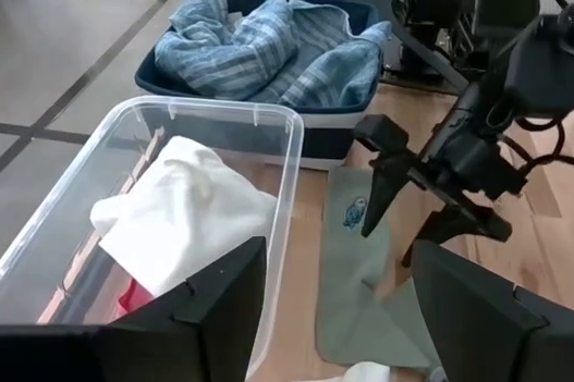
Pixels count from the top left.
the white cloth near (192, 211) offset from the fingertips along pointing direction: 5.8 in
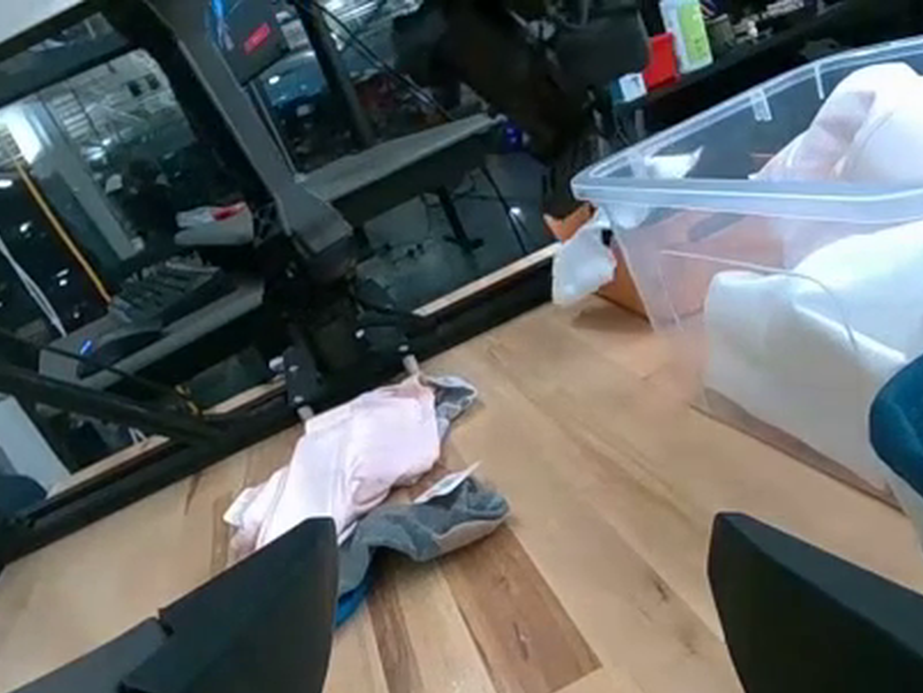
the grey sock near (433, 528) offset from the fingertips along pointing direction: 10.6 in
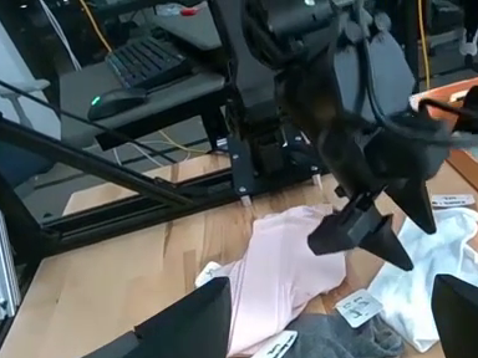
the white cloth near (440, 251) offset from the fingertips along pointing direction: 11.5 in
